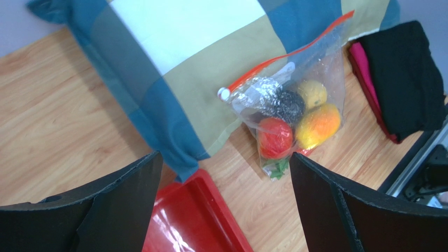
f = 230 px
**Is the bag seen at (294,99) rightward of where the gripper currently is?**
Yes

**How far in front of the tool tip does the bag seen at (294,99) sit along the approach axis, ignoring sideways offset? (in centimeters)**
23.1 centimeters

